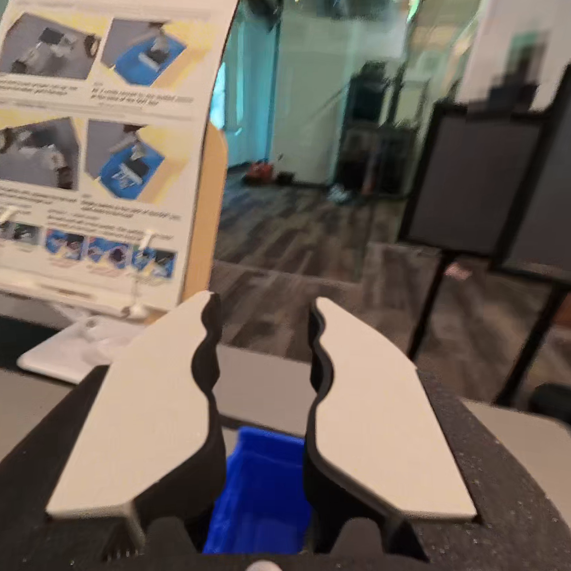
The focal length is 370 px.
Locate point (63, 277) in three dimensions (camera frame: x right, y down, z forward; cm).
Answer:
(-26.4, -0.6, 42.6)

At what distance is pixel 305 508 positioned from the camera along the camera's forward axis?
12.72 inches

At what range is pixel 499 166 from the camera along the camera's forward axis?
854 mm

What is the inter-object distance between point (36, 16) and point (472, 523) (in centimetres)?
62.3

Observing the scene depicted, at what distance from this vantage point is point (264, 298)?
254.3cm

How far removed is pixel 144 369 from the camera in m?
0.086

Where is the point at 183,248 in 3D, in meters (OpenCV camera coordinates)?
(-0.115, -0.037, 0.411)

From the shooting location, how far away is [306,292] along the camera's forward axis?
107.23 inches

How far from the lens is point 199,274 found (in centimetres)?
41.0

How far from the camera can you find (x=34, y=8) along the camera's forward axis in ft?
1.518

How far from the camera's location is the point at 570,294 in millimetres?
2506

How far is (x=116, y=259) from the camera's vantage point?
0.419 m

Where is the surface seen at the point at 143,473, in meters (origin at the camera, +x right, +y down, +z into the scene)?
(-0.026, 0.034, 0.061)
